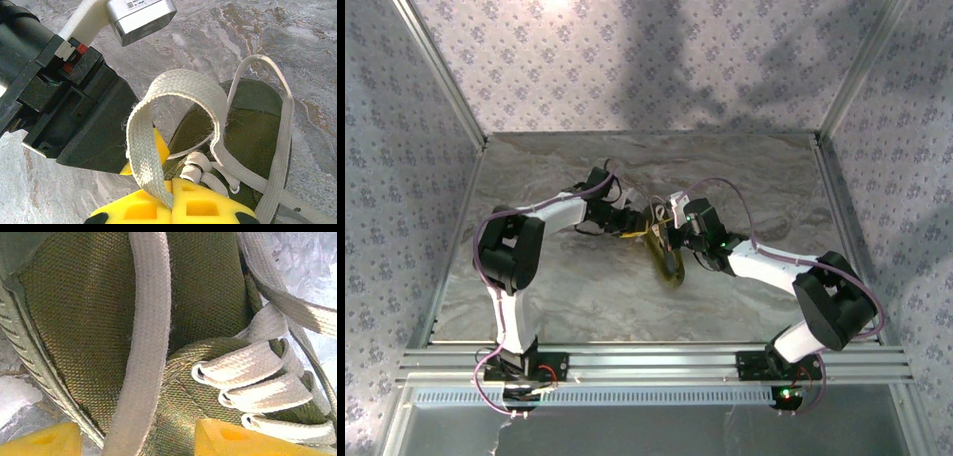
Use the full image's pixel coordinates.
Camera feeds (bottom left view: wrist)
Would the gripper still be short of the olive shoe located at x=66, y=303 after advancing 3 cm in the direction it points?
No
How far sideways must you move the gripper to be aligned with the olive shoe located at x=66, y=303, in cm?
Left 1.9 cm
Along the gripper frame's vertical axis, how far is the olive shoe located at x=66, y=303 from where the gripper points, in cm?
Up 3.4 cm
